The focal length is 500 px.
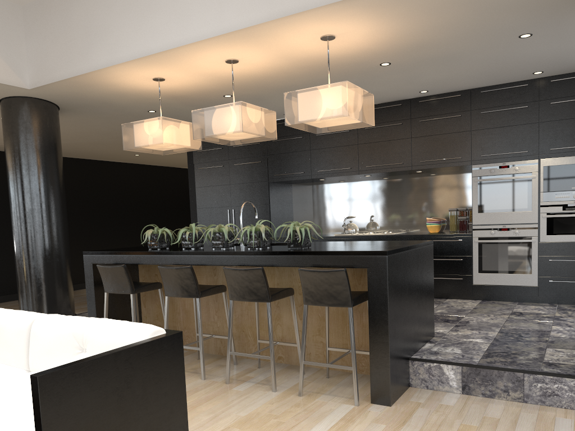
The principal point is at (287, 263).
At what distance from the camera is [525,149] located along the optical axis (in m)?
5.58

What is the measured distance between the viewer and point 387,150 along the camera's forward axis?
6.39 m

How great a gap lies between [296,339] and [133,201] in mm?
8578

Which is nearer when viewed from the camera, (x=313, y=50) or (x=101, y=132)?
(x=313, y=50)

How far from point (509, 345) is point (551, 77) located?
10.6 feet

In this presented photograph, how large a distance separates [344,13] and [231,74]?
5.47 feet

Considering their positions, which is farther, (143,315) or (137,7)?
(143,315)

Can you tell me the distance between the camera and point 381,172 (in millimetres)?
6456

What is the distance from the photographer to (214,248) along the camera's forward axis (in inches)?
171

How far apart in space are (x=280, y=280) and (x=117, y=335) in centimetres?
205

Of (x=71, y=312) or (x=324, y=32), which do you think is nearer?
(x=324, y=32)

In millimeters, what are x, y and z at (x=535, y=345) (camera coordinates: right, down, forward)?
(1976, 656, 3941)

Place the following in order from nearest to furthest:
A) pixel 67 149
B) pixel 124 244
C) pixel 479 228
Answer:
pixel 479 228, pixel 67 149, pixel 124 244

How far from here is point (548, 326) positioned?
4.53 metres

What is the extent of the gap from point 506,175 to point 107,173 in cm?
841

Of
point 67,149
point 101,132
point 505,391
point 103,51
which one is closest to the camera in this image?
point 505,391

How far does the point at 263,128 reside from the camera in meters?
4.40

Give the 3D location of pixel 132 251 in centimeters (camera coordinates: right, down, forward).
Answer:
(-143, -11, 457)

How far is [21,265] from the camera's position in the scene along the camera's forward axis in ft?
18.1

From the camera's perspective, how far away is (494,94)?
5.69 m

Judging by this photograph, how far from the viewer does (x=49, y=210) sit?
5.58m

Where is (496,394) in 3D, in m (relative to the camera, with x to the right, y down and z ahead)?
(1.45, 0.91, 3.44)

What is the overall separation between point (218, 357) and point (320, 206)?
3.65 meters
